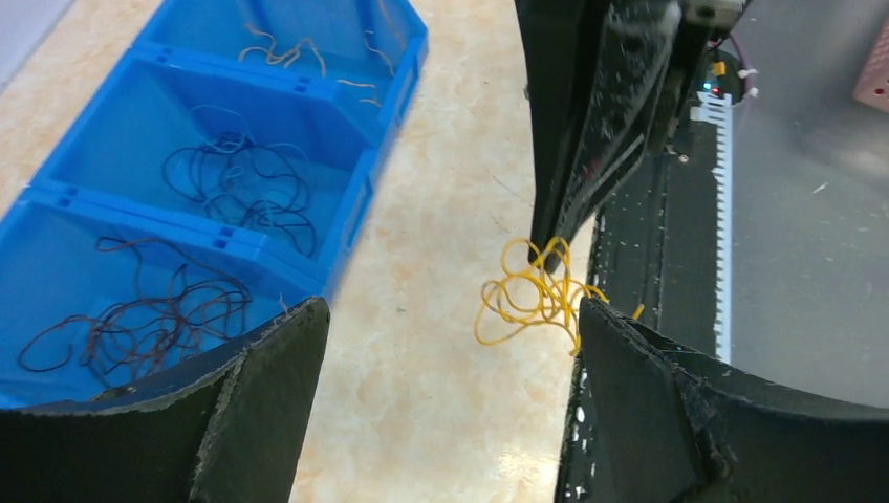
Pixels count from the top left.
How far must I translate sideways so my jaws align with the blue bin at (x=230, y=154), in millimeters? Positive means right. -236
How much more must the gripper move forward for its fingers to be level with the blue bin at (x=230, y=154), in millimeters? 306
